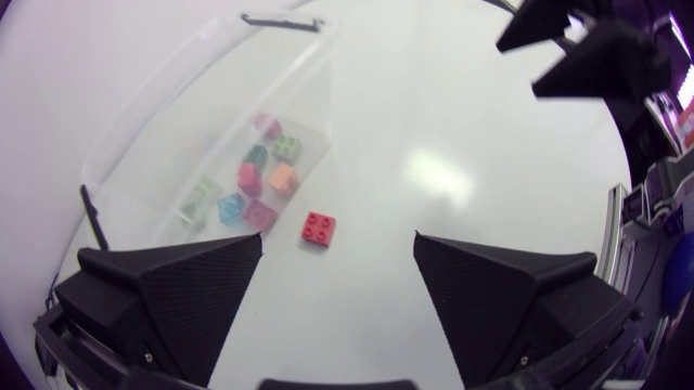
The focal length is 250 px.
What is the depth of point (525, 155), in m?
0.302
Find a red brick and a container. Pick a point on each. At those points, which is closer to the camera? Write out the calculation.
Red brick: at (317, 229), depth ~ 27.2 cm
Container: at (164, 108), depth ~ 22.7 cm
Compare the depths: 22.7 < 27.2
Closer: container
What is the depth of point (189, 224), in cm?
13.0
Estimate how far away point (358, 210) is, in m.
0.297
